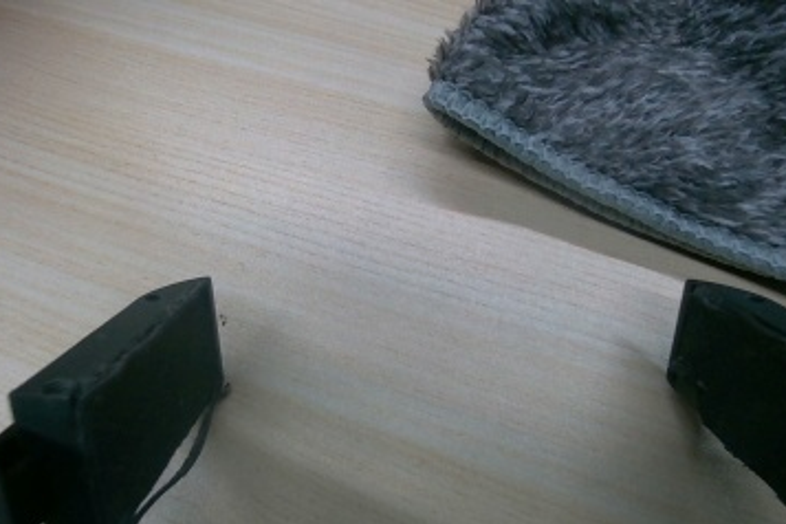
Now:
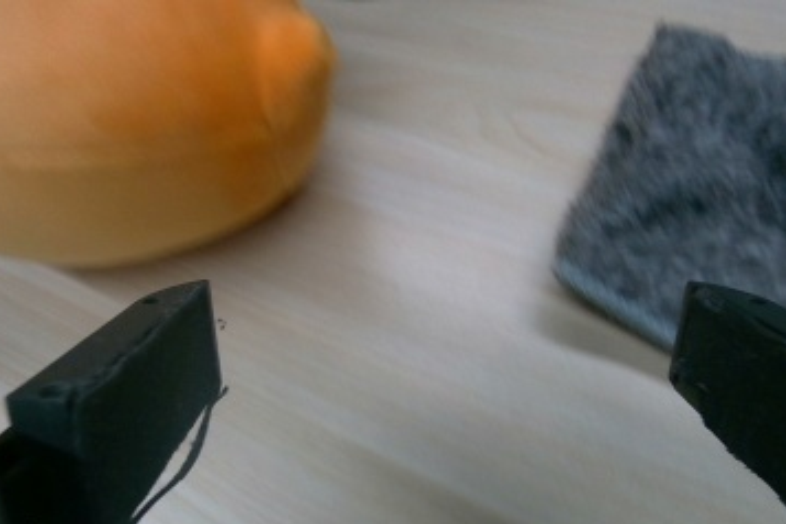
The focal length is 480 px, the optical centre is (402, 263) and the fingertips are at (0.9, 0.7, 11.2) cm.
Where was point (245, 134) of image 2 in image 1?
out of view
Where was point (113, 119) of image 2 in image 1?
out of view
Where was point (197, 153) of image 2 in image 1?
out of view
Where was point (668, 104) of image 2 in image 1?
out of view
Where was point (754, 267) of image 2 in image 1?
[679, 92]
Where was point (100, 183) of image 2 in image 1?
out of view
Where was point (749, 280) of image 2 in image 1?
[676, 106]
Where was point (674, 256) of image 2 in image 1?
[582, 82]
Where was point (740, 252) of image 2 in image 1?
[662, 75]
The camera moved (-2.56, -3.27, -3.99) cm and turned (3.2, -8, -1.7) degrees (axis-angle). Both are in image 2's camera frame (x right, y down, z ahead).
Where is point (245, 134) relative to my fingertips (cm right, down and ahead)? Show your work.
Match in image 1: out of view, so can't triangulate
Depth by eye ≈ 13.5 cm
Right of the camera = (x - centre x) · depth / focal length = (245 - 402) · 13.5 / 480 = -4.4 cm
Down from the camera = (y - centre y) · depth / focal length = (134 - 263) · 13.5 / 480 = -3.6 cm
Offset = (right, down, depth) - fingertips = (-4.4, -3.6, 13.5) - (0.9, 0.7, 11.2) = (-5.3, -4.3, 2.3) cm
Would closing now pinch that exact spot? no
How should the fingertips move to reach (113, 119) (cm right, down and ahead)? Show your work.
Match in image 1: out of view, so can't triangulate
Depth by eye ≈ 12.1 cm
Right of the camera = (x - centre x) · depth / focal length = (113 - 402) · 12.1 / 480 = -7.3 cm
Down from the camera = (y - centre y) · depth / focal length = (119 - 263) · 12.1 / 480 = -3.6 cm
Offset = (right, down, depth) - fingertips = (-7.3, -3.6, 12.1) - (0.9, 0.7, 11.2) = (-8.2, -4.3, 0.9) cm
Would closing now pinch that exact spot? no
